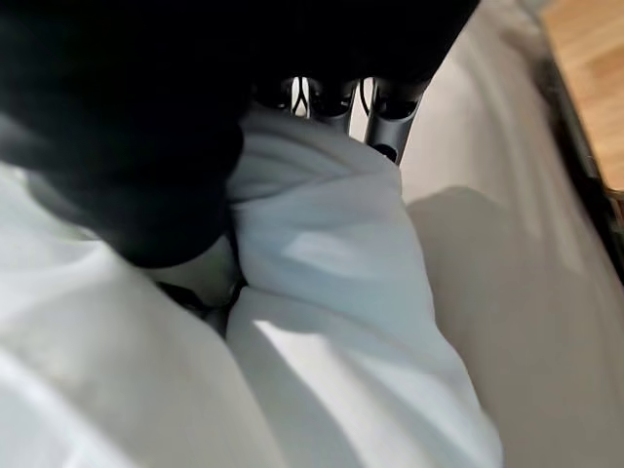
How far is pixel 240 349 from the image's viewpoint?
87mm

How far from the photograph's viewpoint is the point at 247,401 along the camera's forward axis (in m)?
0.079

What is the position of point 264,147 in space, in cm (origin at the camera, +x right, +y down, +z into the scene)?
(-1.1, -2.8, 8.3)

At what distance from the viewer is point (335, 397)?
76 mm

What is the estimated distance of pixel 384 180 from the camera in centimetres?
9.2

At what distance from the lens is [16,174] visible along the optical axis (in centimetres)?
8.4

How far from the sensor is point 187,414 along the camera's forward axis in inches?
2.83

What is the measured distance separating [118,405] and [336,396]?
0.052 metres

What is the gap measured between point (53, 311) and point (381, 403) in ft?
0.287

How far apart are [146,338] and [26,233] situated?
5.1 centimetres

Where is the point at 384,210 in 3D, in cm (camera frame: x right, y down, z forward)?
(2.4, -1.1, 8.9)

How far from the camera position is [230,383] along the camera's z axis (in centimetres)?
8.0

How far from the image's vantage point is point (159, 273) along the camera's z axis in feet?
0.284

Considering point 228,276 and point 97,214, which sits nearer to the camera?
point 97,214

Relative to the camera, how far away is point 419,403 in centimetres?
8.0

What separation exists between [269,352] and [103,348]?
4.1cm

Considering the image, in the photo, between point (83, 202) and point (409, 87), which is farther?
point (409, 87)

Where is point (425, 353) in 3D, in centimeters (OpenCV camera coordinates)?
(3.5, 3.1, 8.5)

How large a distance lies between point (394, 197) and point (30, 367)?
0.106 meters
